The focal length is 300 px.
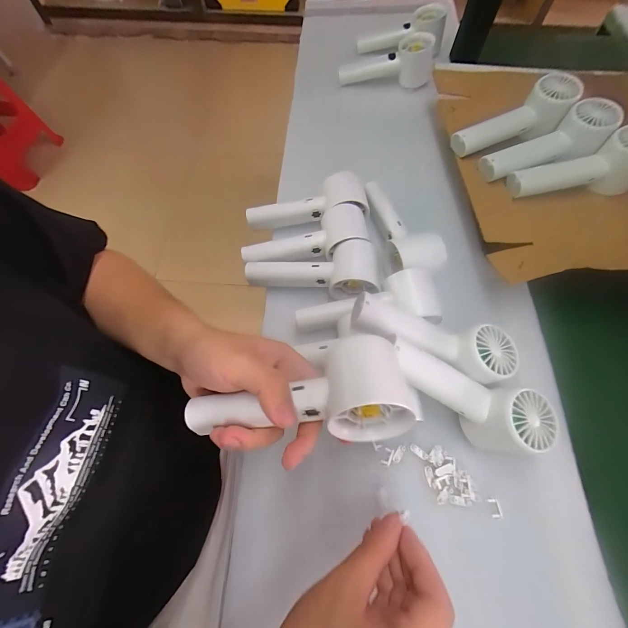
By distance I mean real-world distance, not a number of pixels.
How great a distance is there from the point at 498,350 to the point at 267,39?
2.463m

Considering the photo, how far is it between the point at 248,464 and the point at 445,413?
212mm

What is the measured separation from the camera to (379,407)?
0.655ft

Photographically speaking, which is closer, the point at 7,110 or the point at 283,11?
the point at 7,110

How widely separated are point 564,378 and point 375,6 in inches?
33.03

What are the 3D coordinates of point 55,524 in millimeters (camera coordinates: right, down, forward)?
(-175, 143, 202)

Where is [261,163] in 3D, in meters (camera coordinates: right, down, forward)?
(-0.302, -0.873, 1.724)

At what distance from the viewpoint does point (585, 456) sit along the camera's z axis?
379mm

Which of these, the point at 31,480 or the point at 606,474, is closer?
the point at 31,480

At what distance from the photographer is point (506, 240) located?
0.351 metres

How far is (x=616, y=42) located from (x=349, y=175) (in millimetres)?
764

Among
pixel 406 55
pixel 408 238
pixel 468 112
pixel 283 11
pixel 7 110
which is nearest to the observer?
pixel 408 238

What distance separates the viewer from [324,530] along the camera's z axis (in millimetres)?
285

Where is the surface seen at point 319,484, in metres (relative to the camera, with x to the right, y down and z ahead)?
(0.006, 0.174, 0.304)

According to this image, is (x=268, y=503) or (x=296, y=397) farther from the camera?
(x=268, y=503)

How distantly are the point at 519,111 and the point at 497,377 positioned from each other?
369mm

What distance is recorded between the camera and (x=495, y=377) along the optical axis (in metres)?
0.274

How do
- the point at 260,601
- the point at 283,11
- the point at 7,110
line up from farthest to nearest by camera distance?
the point at 283,11 > the point at 7,110 > the point at 260,601

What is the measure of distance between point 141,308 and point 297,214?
0.224m

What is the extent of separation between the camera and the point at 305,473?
1.009ft

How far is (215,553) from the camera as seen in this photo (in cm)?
40.5

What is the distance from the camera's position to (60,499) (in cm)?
20.2

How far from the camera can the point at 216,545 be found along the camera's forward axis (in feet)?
1.328
